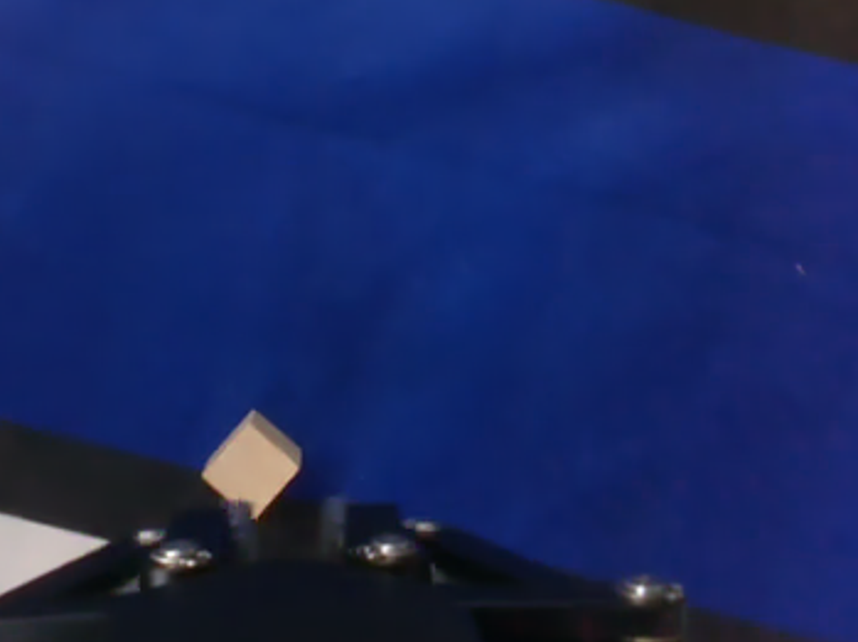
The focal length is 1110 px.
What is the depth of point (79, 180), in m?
0.319
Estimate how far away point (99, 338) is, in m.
0.319
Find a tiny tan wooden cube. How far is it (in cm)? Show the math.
Pixel: (256, 461)
Opposite edges: (224, 440), (280, 488)
Span in the image = sqrt((280 - 224)^2 + (488 - 440)^2) = 74 px
Physical span: about 2.0 cm
Depth = focal length * physical span / span in the image = 1110 * 2.0 / 74 = 30.0 cm
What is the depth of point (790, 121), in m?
0.319
